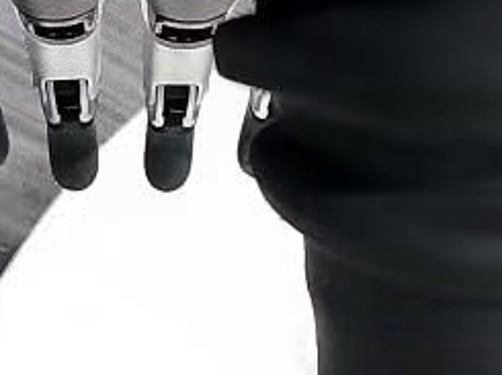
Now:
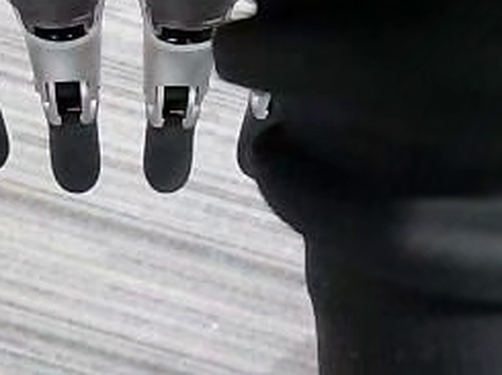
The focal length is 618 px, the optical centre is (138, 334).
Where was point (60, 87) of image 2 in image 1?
on the gripper
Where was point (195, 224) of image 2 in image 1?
out of view
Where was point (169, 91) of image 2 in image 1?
on the gripper
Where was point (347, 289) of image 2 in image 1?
on the gripper
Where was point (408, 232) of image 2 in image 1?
on the gripper
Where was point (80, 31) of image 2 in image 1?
on the gripper
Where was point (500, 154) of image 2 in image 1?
on the gripper
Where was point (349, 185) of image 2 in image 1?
on the gripper
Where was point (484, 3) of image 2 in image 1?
on the gripper
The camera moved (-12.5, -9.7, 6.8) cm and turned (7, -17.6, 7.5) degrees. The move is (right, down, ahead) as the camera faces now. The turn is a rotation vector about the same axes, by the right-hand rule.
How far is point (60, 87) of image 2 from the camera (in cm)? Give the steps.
In image 1: it moves with the camera, so can't triangulate
Estimated depth ≈ 17.2 cm
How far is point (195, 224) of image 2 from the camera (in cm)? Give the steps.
In image 1: out of view, so can't triangulate
Estimated depth ≈ 65.5 cm
